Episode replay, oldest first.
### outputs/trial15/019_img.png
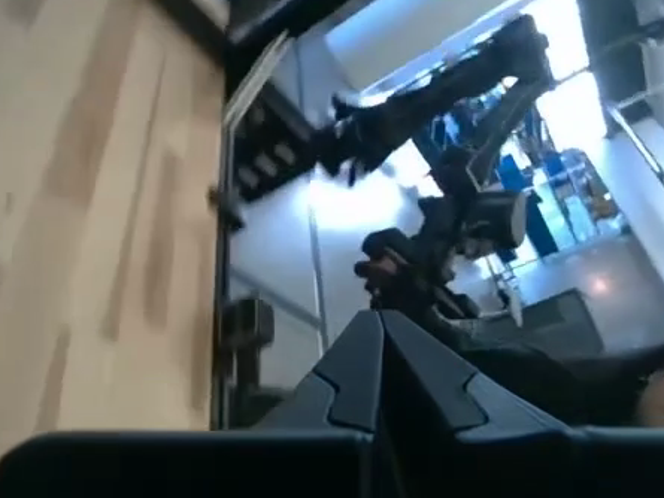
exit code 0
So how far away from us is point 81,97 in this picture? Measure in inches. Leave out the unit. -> 17.9
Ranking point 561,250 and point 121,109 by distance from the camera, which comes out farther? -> point 561,250
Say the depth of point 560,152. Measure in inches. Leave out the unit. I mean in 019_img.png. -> 153.0
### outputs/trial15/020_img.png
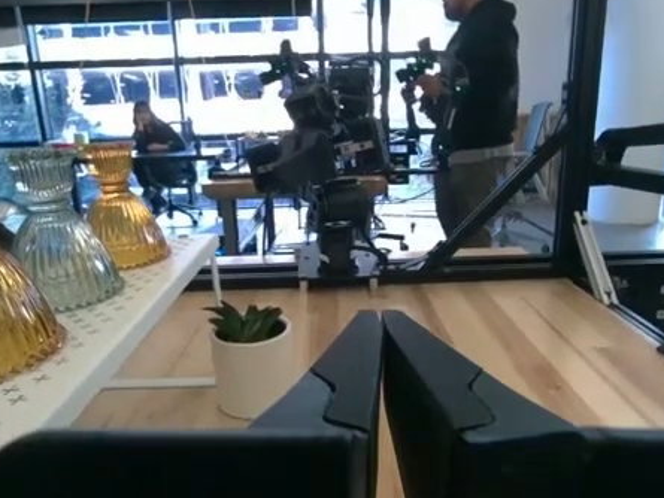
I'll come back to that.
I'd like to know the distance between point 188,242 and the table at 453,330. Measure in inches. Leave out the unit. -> 13.8
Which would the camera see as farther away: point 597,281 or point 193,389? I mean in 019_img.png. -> point 597,281
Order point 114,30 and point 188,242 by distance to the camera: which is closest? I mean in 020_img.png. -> point 188,242
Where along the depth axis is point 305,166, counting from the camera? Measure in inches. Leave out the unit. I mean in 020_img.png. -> 23.1
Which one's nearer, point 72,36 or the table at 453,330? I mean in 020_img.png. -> table at 453,330
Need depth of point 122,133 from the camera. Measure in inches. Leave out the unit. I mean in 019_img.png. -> 18.9
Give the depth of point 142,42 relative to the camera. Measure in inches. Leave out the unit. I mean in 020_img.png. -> 151.5
